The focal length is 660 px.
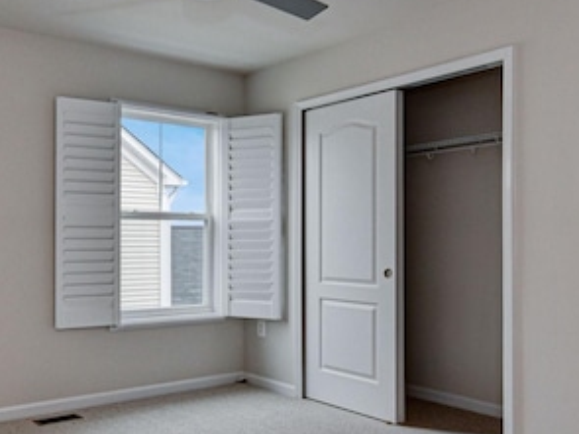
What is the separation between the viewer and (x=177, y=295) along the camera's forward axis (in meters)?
4.81

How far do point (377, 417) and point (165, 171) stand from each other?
221 centimetres

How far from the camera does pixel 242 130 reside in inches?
193

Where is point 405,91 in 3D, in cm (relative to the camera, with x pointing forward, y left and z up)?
(457, -74, 83)

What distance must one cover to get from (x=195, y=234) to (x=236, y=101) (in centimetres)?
112

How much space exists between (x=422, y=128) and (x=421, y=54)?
1.00m

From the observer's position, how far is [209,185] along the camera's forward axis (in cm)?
501

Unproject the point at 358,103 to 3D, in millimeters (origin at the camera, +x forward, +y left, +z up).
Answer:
(4404, -420, 734)

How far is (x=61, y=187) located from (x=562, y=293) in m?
2.86

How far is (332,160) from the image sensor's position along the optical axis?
180 inches

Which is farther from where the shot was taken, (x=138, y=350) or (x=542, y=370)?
(x=138, y=350)

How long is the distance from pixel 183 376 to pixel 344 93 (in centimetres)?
229

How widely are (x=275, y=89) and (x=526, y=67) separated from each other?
1.93m

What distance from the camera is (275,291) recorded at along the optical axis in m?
4.80

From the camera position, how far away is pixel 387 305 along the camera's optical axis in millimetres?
4216

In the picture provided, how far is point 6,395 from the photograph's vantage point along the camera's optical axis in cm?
379

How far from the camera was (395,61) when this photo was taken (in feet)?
13.7

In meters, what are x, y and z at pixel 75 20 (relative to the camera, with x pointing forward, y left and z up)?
(3.79, 1.28, 1.17)

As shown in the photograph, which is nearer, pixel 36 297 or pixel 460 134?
pixel 36 297

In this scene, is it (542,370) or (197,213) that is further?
(197,213)

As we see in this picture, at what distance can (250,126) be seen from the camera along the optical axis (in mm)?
4905
